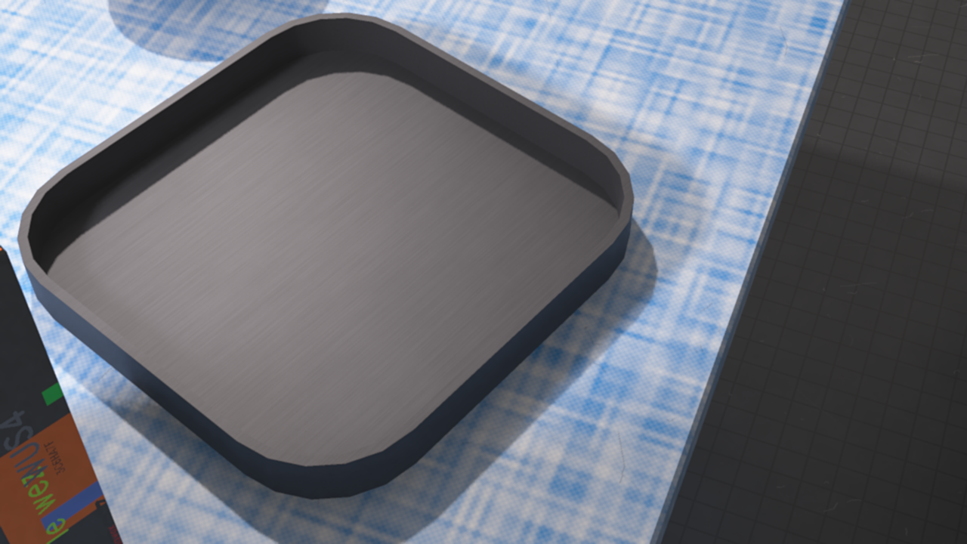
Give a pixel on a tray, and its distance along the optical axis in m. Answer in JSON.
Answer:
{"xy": [328, 248], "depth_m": 0.605}

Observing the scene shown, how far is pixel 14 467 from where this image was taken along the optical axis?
38.6 centimetres

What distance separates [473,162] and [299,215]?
86mm

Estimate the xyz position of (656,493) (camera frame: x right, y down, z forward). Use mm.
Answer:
(67, 86, 526)

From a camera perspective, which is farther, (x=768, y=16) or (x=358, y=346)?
(x=768, y=16)

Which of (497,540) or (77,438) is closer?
(77,438)

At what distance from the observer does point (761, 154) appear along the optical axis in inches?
25.55

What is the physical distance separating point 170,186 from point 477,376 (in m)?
0.189

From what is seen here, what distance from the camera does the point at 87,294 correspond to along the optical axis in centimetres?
58.7

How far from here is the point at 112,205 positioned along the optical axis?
2.042 feet

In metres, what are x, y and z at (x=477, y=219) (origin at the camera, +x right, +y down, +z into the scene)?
(-0.003, -0.024, 0.617)

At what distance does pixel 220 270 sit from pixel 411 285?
85 millimetres

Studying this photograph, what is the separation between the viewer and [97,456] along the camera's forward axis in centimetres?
53.7

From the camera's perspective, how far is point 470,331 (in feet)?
1.884

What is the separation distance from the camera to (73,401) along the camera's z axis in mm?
554

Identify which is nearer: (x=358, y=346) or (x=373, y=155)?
(x=358, y=346)

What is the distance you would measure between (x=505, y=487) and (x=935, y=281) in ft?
3.212

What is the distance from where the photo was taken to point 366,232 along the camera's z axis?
61.1cm
